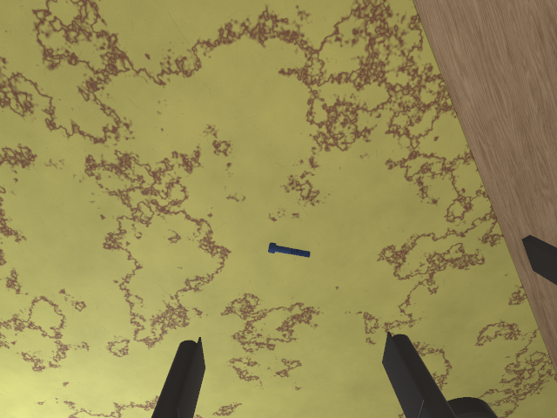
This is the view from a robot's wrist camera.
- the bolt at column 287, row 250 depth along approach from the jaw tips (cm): 10.6
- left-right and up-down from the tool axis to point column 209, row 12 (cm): 5.1 to the left and 17.2 up
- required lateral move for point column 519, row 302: right
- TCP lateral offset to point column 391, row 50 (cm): 7.5 to the right
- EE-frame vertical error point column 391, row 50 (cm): 15.1 up
